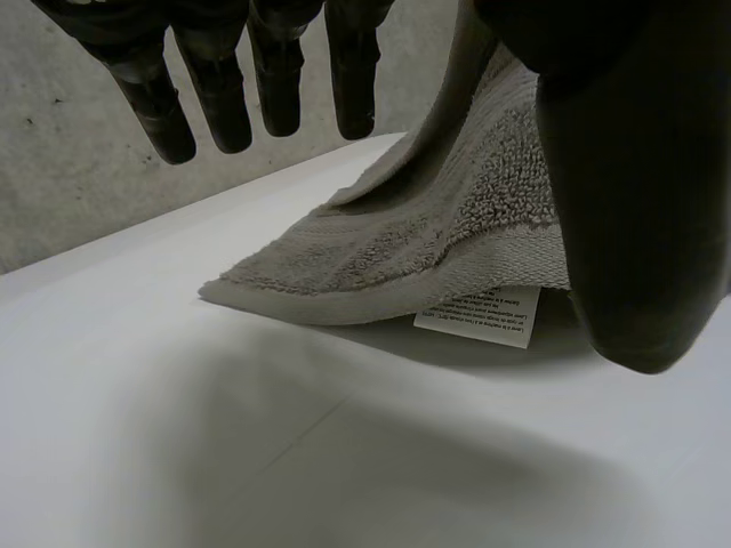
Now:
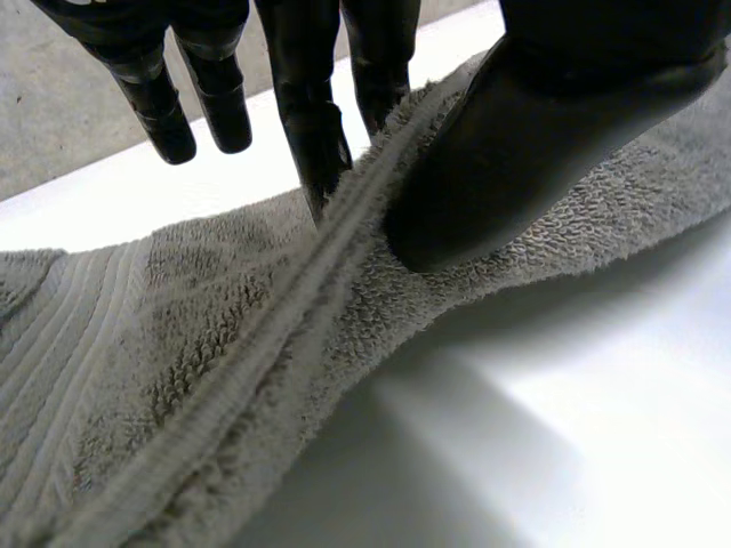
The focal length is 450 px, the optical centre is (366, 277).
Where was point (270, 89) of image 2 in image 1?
[92, 242]
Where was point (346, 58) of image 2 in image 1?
[192, 205]
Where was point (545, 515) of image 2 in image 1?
out of view
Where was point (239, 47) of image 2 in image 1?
[47, 196]
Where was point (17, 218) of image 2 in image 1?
out of view
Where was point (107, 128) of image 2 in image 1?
out of view
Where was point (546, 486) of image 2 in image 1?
out of view
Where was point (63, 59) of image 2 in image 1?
out of view
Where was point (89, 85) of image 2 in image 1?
out of view
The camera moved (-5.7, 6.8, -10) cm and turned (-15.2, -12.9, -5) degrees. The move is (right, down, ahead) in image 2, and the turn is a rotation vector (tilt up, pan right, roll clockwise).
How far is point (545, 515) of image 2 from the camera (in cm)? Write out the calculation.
Match in image 1: out of view, so can't triangulate
Depth ≈ 20.8 cm
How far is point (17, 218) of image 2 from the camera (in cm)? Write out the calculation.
Match in image 1: out of view, so can't triangulate
Depth ≈ 50.0 cm
